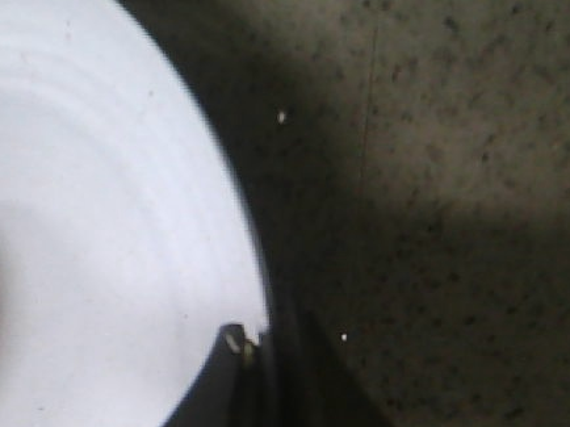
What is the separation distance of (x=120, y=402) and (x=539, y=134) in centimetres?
12.4

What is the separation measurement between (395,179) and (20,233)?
107mm

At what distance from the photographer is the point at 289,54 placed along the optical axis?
6.90 inches

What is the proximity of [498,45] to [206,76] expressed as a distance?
0.078 meters

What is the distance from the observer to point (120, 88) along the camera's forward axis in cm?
15.7

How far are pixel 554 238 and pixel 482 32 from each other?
53mm

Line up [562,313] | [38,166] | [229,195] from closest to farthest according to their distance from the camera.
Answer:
[229,195] < [562,313] < [38,166]

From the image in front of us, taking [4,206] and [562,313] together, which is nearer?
[562,313]

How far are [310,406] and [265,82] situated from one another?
111mm

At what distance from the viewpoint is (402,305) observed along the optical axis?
0.547 feet

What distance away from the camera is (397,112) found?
0.167 metres

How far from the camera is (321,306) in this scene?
17.3 centimetres

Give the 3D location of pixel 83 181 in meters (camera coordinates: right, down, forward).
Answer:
(-0.054, -0.008, 0.172)

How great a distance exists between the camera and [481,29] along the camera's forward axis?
0.162m

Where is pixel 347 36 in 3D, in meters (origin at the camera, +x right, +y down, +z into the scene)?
(0.016, -0.047, 0.171)

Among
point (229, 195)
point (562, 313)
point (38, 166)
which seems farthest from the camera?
point (38, 166)

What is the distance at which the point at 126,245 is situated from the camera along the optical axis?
0.167 m

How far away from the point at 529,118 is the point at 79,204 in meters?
0.117

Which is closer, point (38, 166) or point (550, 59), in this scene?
point (550, 59)

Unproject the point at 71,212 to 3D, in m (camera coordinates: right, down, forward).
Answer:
(-0.058, 0.000, 0.175)

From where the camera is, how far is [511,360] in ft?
0.523

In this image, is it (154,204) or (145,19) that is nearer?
(154,204)

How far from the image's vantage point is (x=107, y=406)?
17.1cm
